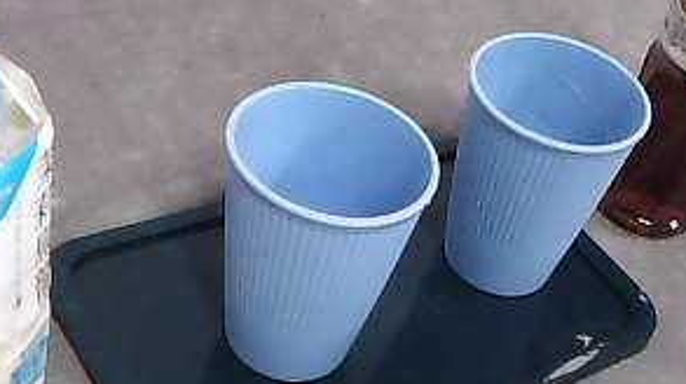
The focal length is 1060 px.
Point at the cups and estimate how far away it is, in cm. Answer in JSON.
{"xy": [319, 247], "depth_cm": 39.0}
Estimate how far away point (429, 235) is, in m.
0.55
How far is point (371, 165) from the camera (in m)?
0.45
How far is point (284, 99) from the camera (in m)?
0.43
